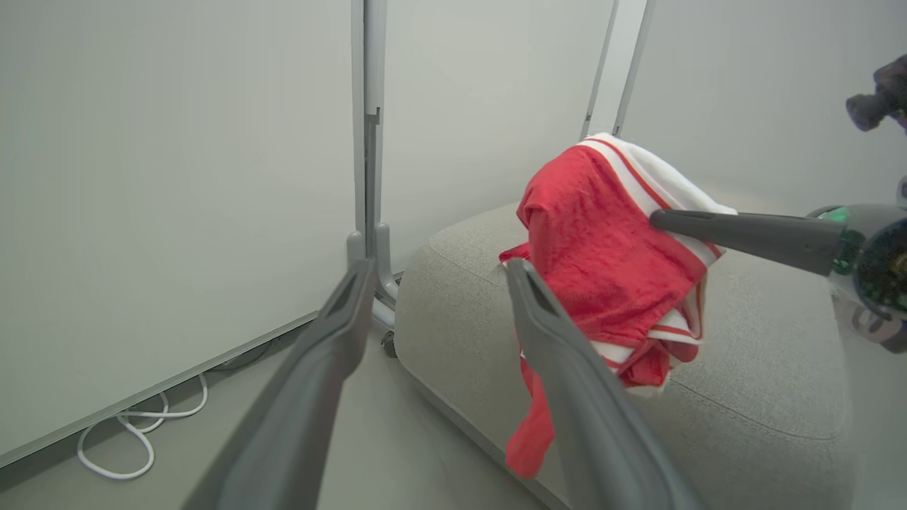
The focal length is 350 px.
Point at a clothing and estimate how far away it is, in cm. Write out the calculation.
Location: (621, 270)
Opposite edges: (547, 164), (701, 320)
Apparent size = √((701 − 547)² + (320 − 164)²) = 219 px
True size ≈ 12.8 cm
Distance from the camera = focal length × true size ÷ apparent size = 350 × 12.8 ÷ 219 = 20.5 cm
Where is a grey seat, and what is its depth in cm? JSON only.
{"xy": [747, 415], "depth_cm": 29.9}
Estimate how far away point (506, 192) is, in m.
1.229
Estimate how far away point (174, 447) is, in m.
0.551
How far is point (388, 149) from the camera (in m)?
0.772
